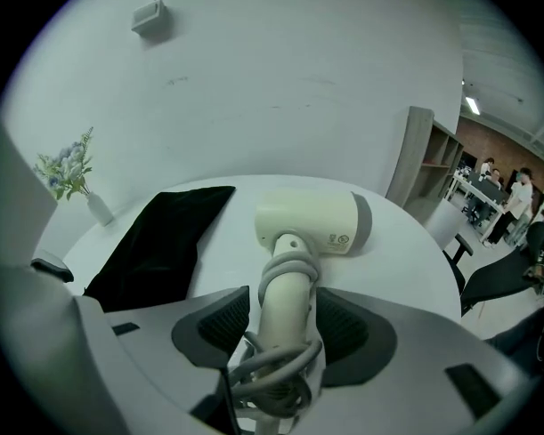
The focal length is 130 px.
[request] Let me know the depth of the hair dryer at pixel 312,223.
[reply] It's about 0.13 m away.
[request] Point 248,163: more than 0.3 m from the lens or not? (yes/no)
[reply] yes
[request] Check which of point 317,164 and point 191,159 is farther from the camera.
[reply] I'd go with point 317,164.
